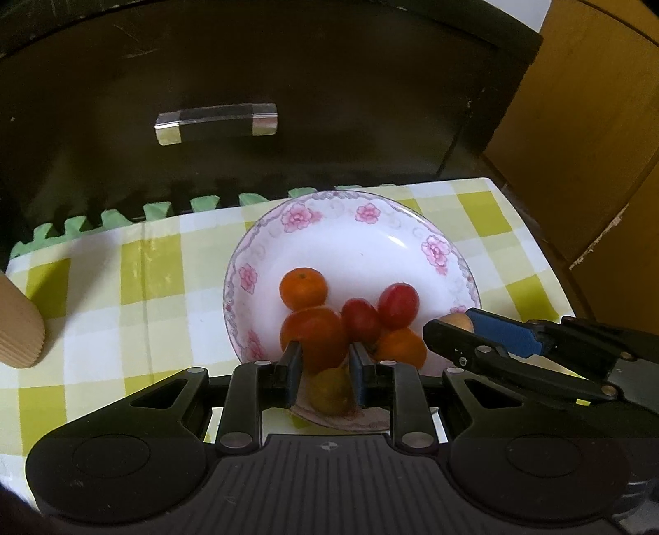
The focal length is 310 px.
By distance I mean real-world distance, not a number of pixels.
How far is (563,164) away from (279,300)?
2.419 feet

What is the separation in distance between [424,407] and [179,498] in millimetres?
63

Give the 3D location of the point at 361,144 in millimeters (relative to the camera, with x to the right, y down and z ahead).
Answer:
(29, -121, 259)

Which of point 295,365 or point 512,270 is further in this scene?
point 512,270

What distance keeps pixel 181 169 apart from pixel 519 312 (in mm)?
337

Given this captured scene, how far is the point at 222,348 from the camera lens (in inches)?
7.88

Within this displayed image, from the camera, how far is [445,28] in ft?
0.545

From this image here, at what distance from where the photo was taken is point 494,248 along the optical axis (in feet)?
0.946

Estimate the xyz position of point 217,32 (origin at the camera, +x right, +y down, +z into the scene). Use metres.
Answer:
(-0.073, -0.161, 0.143)

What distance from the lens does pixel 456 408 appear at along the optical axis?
0.257 feet

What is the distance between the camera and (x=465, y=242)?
0.285m

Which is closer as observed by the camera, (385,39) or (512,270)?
(385,39)

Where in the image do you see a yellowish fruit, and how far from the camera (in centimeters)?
(330, 391), 16.1 centimeters

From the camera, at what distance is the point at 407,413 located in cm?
7.2

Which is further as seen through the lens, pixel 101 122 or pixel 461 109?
pixel 461 109

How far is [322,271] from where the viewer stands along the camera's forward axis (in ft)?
0.773

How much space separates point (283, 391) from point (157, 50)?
21.8 cm

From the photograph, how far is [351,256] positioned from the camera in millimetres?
247
